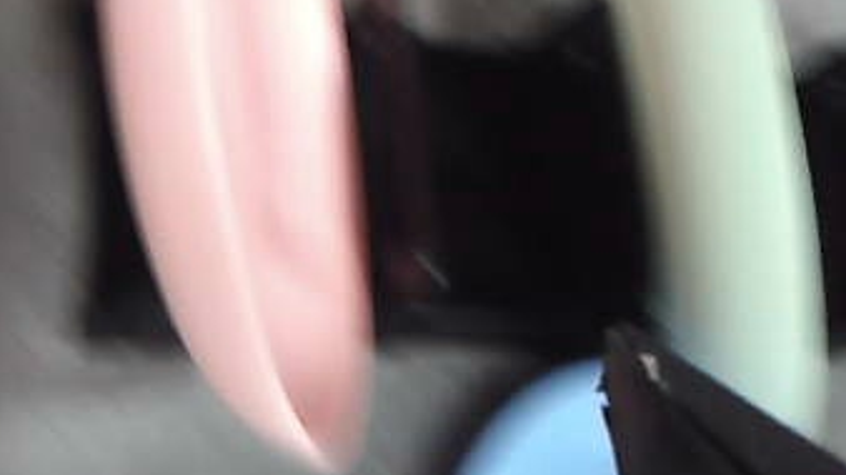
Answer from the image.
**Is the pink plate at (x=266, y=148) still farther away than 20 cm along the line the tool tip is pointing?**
yes

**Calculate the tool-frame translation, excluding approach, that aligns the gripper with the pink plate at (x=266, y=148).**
left 0.9 cm, down 8.0 cm

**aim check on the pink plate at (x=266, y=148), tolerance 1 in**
no

